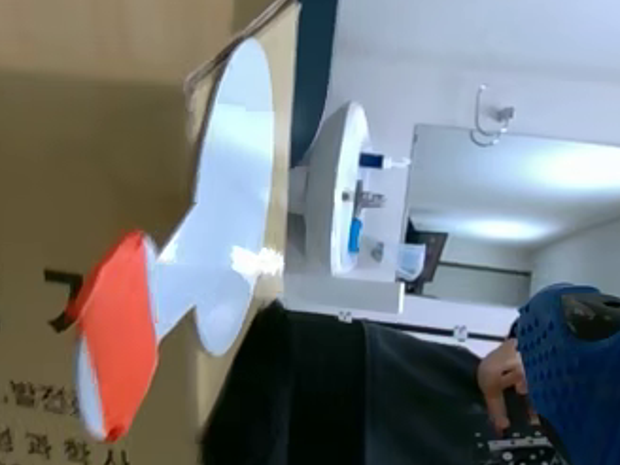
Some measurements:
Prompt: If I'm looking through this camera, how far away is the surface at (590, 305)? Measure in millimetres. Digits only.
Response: 99

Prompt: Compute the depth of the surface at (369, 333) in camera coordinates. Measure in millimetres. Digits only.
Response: 1055

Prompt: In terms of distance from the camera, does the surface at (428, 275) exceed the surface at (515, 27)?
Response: yes

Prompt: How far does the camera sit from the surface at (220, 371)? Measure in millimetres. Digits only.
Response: 174

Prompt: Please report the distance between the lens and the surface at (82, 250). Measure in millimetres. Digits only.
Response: 147

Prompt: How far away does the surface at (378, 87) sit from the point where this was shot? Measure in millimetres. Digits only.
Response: 2836

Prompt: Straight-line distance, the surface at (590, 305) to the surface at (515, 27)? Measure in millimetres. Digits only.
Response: 2501

